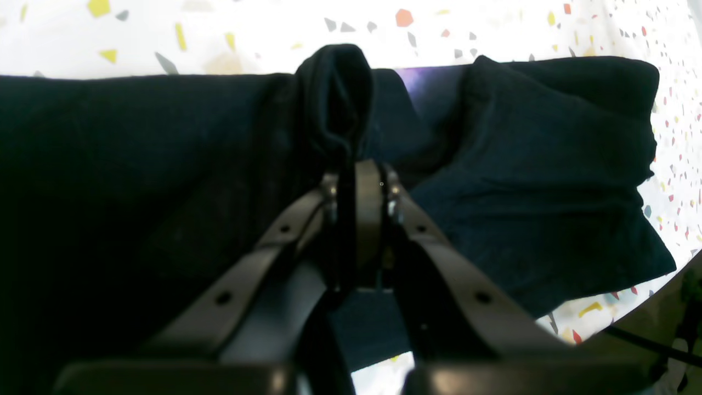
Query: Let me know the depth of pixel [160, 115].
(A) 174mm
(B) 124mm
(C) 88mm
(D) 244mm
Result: B
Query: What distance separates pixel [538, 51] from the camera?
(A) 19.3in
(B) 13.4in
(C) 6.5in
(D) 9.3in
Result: D
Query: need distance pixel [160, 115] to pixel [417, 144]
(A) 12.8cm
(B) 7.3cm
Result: A
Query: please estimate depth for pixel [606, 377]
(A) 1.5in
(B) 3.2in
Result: A
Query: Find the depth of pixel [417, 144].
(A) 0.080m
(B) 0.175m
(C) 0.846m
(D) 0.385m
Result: B
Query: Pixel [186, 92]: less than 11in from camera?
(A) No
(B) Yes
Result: B
